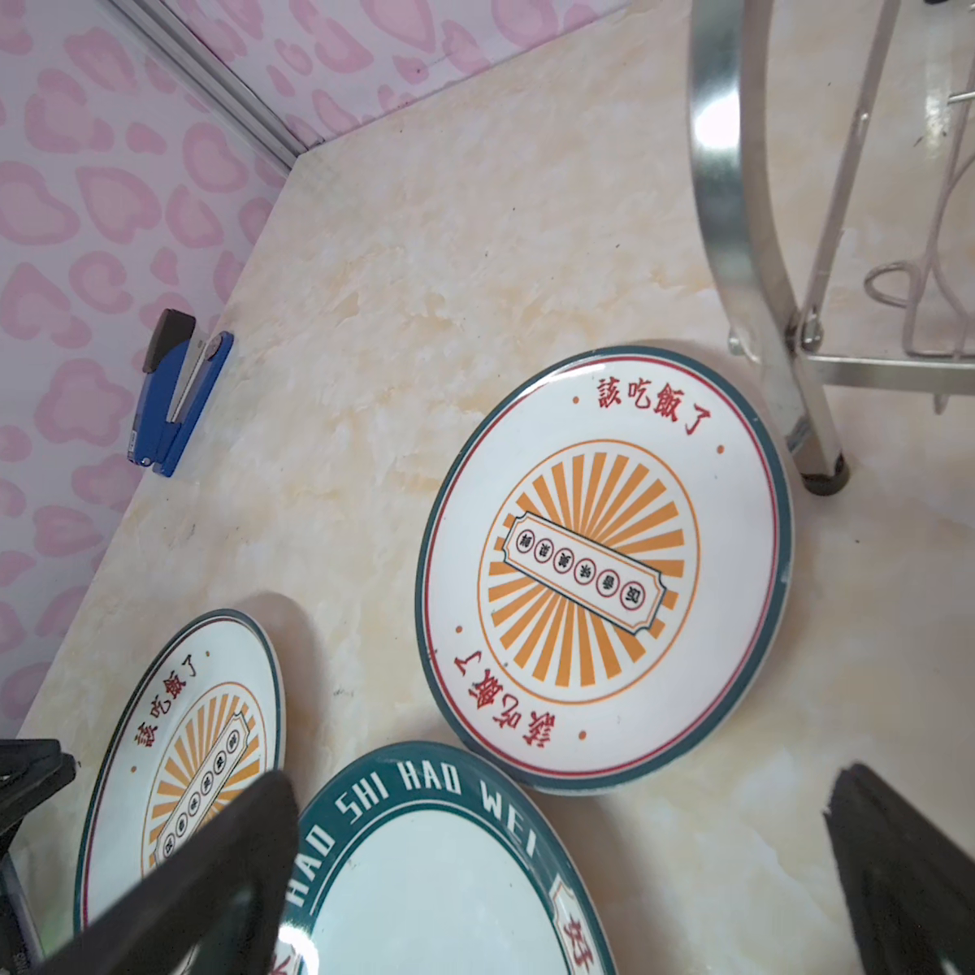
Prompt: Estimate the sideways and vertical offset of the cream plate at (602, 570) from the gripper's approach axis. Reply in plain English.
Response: To center the cream plate at (602, 570) on the tool axis, the gripper moves 22 mm to the right and 48 mm down.

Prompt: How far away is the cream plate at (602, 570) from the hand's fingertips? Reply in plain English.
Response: Distance from the claw tips to the cream plate at (602, 570) is estimated at 145 mm.

